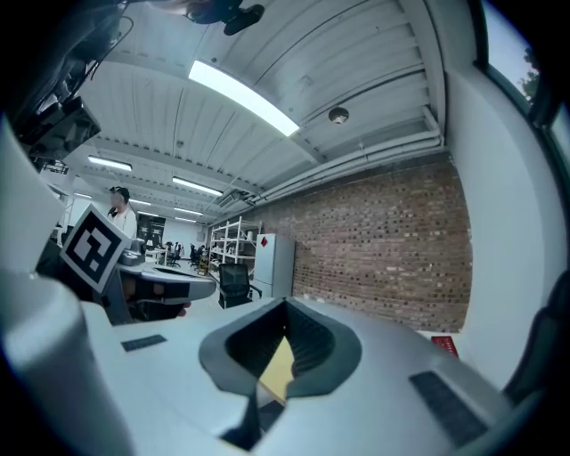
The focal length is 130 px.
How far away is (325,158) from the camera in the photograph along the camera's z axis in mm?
2111

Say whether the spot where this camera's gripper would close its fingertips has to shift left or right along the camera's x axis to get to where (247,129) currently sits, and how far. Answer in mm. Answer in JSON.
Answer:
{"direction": "left", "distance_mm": 539}

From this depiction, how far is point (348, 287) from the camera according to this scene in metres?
1.693

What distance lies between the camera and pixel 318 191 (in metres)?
2.345

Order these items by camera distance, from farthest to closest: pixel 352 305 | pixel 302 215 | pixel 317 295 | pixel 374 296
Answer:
pixel 302 215 > pixel 317 295 > pixel 352 305 > pixel 374 296

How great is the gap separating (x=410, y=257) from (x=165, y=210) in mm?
6751

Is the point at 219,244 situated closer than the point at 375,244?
No

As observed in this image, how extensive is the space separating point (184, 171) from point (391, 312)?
4.112 m

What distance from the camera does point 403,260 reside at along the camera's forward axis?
4.136 feet

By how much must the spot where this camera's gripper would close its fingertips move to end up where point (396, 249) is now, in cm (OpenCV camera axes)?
(133.8, 20.0, 123.8)

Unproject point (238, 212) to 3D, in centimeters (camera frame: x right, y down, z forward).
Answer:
(-161.9, -55.6, 435.8)

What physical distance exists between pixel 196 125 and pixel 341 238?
268.5 cm

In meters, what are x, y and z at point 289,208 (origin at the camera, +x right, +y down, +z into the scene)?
(0.057, -0.428, 2.836)

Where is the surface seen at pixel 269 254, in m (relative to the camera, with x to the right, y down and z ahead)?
(-0.272, 0.409, 2.125)

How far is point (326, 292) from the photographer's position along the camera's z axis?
1.916 m

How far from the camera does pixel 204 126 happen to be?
1460mm

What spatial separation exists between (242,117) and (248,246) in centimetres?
307.4

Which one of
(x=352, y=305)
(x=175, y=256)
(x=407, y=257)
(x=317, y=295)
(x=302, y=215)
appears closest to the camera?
(x=407, y=257)

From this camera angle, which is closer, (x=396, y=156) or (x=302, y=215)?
(x=396, y=156)

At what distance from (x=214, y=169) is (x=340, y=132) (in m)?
2.507

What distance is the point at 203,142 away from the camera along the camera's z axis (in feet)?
5.736

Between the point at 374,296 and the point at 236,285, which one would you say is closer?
the point at 374,296

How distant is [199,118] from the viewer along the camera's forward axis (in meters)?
1.295

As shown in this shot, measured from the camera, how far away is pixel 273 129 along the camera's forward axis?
1.411 meters

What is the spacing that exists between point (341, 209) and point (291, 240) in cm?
101.3

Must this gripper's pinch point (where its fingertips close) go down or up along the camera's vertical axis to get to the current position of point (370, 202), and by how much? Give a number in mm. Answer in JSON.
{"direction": "up", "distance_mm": 417}

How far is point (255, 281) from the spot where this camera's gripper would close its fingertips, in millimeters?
2391
